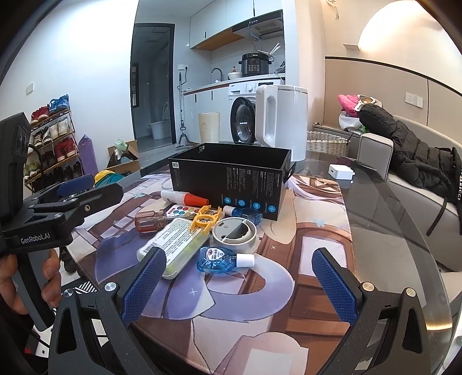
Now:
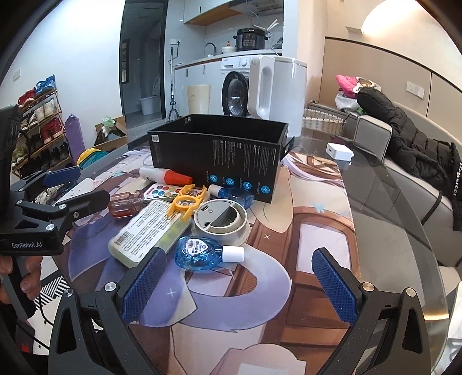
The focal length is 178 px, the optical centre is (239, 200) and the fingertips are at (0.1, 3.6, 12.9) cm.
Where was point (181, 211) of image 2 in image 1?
[201, 227]
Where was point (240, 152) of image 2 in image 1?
[249, 177]
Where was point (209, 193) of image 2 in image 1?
[224, 213]
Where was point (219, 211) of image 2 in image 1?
[233, 227]
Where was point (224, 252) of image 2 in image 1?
[238, 258]
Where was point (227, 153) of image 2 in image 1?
[239, 178]
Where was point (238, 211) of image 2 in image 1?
[249, 227]
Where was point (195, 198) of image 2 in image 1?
[212, 217]
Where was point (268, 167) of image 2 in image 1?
[273, 189]
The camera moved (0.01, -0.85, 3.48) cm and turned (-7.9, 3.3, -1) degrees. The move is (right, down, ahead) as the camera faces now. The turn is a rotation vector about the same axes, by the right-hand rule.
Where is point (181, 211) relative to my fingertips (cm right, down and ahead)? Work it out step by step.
Same point in image 1: (201, 227)
Lens distortion: small
Corrected for the turn = (201, 227) rotated by (7.9, -3.3, 1) degrees = (190, 202)
Parallax in x = 190 - 181 = 9 px, too small to triangulate
Estimated depth ≈ 16.3 cm
Right of the camera ≈ -5.6 cm
Down from the camera ≈ 1.1 cm
Offset = (right, down, depth) - fingertips = (-5.6, 1.1, 16.3) - (0.1, 3.6, 12.9) = (-5.7, -2.5, 3.4) cm
Between the fingers? no
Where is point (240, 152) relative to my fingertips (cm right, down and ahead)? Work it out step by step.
Same point in image 1: (249, 177)
Lens distortion: small
Corrected for the turn = (249, 177) rotated by (7.9, -3.3, 1) degrees = (239, 152)
Parallax in x = 239 - 240 = -1 px, too small to triangulate
Estimated depth ≈ 18.3 cm
Right of the camera ≈ 0.0 cm
Down from the camera ≈ -5.1 cm
Offset = (right, down, depth) - fingertips = (0.0, -5.1, 18.3) - (0.1, 3.6, 12.9) = (-0.1, -8.7, 5.4) cm
Between the fingers? no
